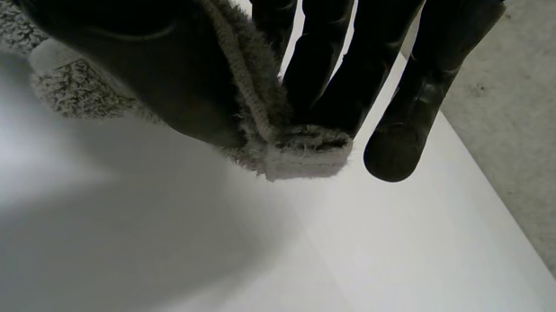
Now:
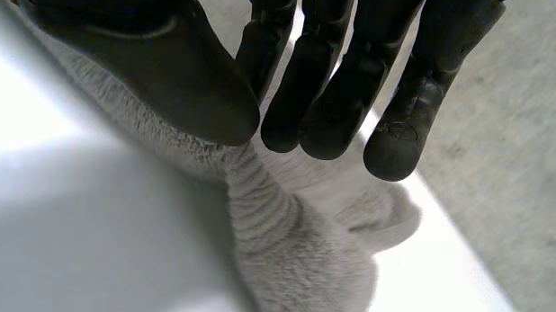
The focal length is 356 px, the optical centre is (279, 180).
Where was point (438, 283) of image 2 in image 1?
[446, 205]
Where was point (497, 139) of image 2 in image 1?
[522, 77]
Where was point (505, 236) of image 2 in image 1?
[522, 171]
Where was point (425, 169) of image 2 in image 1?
[448, 109]
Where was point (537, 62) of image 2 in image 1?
out of view
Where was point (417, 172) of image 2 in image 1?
[440, 111]
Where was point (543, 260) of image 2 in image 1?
out of view
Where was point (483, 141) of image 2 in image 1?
[507, 79]
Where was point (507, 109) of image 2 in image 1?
[534, 46]
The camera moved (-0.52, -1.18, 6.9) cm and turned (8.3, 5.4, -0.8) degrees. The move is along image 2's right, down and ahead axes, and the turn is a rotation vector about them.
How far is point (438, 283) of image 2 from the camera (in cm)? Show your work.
In image 1: (446, 205)
Lens distortion: small
Without the rotation = (446, 205) rotated by (-8.3, -5.4, 0.8) degrees = (409, 258)
Shift in x = 409 - 438 = -29 px
Pixels from centre = 409 - 279 = 130 px
Depth = (focal length * move right - pixels from centre * move ahead) / shift = (356 * (-0.52) - 130 * 6.9) / (-29) = (-185.12 - 897) / (-29) = -1082.12 / (-29) = 37.3 cm
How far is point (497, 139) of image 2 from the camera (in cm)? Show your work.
In image 1: (522, 77)
Lens distortion: small
Without the rotation = (522, 77) rotated by (-8.3, -5.4, 0.8) degrees = (471, 138)
Shift in x = 471 - 497 = -26 px
Pixels from centre = 471 - 279 = 192 px
Depth = (focal length * move right - pixels from centre * move ahead) / shift = (356 * (-0.52) - 192 * 6.9) / (-26) = (-185.12 - 1324.8) / (-26) = -1509.92 / (-26) = 58.1 cm
